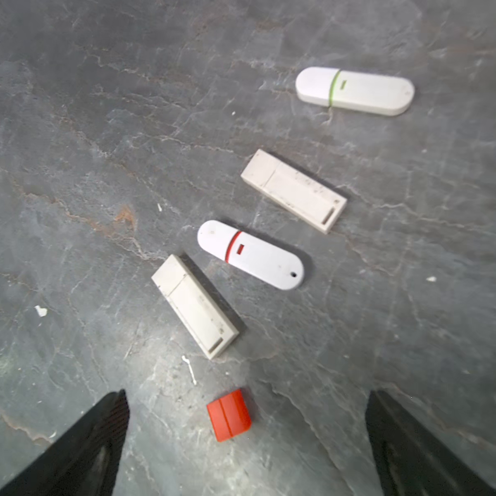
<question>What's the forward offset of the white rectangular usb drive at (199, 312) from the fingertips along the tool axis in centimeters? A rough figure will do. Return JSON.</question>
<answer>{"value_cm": 5}</answer>
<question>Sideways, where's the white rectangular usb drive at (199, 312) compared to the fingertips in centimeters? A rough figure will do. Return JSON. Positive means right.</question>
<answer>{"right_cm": -3}</answer>
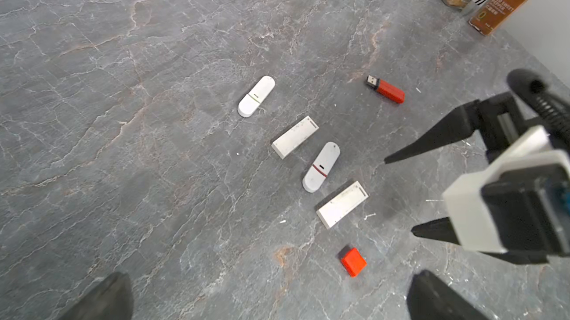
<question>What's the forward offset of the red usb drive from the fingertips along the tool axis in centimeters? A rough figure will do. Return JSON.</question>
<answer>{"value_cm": 29}</answer>
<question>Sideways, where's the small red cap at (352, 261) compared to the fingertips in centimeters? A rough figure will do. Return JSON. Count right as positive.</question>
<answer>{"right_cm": 7}</answer>
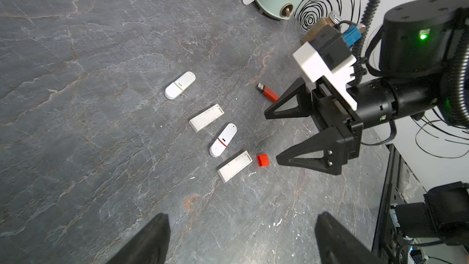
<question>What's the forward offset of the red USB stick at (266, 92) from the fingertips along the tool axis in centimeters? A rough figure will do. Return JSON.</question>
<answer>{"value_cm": 29}</answer>
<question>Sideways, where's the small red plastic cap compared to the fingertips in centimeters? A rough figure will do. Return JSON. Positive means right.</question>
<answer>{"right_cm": 3}</answer>
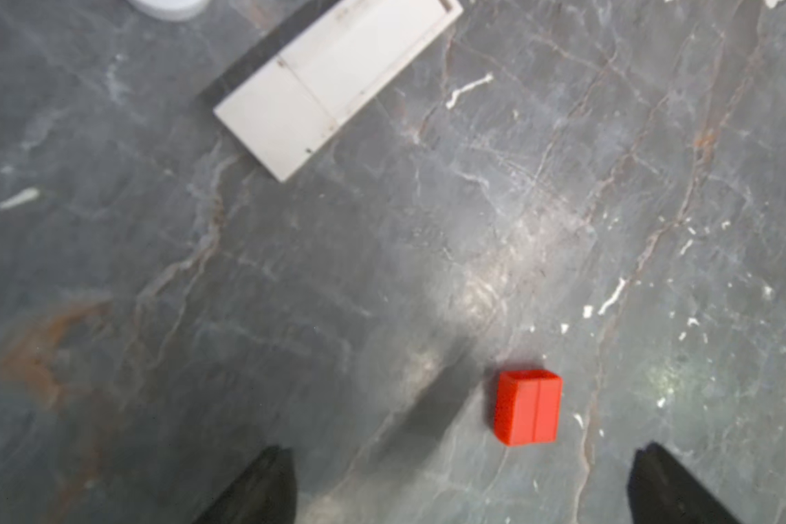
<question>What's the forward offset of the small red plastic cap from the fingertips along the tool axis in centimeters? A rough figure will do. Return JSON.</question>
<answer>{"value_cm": 2}</answer>
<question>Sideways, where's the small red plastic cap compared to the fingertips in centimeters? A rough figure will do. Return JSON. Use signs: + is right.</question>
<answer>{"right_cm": 2}</answer>
